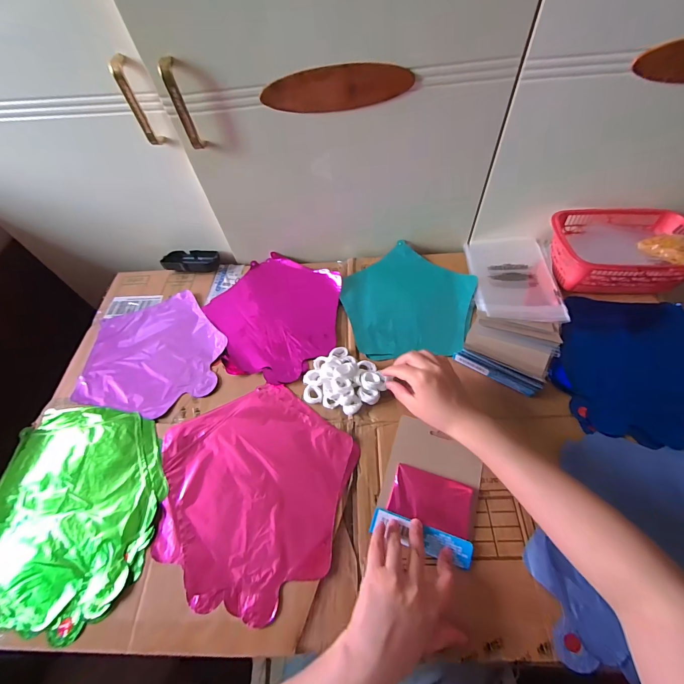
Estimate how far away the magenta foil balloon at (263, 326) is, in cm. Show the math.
Endpoints: (202, 309), (337, 309)
True size ≈ 23.3 cm
Size in pixels = 337 - 202 = 135 px
Focal length ≈ 340 px
Depth = focal length · true size / size in pixels = 340 · 23.3 / 135 = 58.7 cm
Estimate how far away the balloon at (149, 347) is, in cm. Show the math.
Endpoints: (70, 398), (227, 340)
True size ≈ 27.8 cm
Size in pixels = √((227 - 70)² + (398 - 340)²) = 167 px
Depth = focal length · true size / size in pixels = 340 · 27.8 / 167 = 56.6 cm
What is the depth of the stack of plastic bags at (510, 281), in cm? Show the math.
Endpoints: (464, 247), (568, 320)
True size ≈ 22.0 cm
Size in pixels = √((568 - 464)² + (320 - 247)²) = 127 px
Depth = focal length · true size / size in pixels = 340 · 22.0 / 127 = 58.9 cm
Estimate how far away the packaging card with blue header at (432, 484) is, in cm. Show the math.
Endpoints: (458, 442), (427, 556)
True size ≈ 14.7 cm
Size in pixels = √((458 - 427)² + (556 - 442)²) = 118 px
Depth = focal length · true size / size in pixels = 340 · 14.7 / 118 = 42.4 cm
